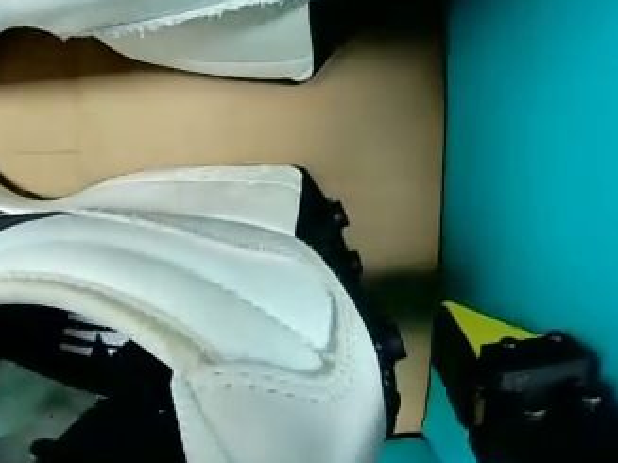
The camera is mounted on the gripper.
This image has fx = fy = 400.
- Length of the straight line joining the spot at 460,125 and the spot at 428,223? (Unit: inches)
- about 1.6 inches
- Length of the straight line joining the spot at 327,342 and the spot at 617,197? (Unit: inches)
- about 2.4 inches
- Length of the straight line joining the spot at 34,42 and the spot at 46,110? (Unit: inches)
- about 1.2 inches
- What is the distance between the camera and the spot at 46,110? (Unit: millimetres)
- about 134 millimetres
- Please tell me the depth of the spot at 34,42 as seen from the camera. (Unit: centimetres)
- about 12.5 centimetres
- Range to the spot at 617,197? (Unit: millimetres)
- about 59 millimetres
